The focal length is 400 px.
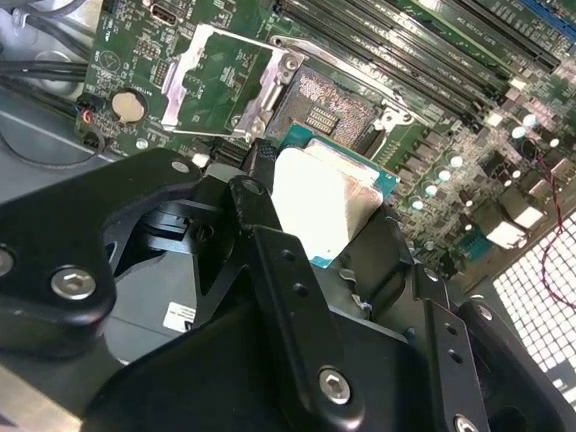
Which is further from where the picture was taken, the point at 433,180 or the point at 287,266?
the point at 433,180

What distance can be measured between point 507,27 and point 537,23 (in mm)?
22

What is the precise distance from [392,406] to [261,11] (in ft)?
0.702

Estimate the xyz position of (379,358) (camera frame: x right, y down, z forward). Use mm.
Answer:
(19, 30, 82)

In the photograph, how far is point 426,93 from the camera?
0.243 meters

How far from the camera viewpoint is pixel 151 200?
0.090 meters

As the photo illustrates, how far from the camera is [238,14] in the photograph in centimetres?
22.3

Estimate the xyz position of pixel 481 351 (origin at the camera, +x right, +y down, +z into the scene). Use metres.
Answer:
(0.051, 0.036, 0.104)

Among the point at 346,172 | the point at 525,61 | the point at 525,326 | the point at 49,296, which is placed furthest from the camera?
the point at 525,326

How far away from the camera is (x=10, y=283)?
0.056 m

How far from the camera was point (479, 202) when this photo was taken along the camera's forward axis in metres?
0.289

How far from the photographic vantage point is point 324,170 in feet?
0.450

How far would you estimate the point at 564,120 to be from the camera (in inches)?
9.86

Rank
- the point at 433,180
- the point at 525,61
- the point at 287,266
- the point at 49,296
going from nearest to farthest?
the point at 49,296, the point at 287,266, the point at 525,61, the point at 433,180

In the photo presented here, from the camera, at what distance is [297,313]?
7.1 centimetres

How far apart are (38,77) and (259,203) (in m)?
0.231

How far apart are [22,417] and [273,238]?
0.174ft

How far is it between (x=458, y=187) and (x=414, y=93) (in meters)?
0.081

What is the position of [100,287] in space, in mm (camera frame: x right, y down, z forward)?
(-29, 11, 62)

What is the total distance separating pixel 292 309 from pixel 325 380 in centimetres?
1.4

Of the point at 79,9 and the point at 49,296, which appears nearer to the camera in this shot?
the point at 49,296

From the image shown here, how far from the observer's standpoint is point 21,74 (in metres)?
0.255
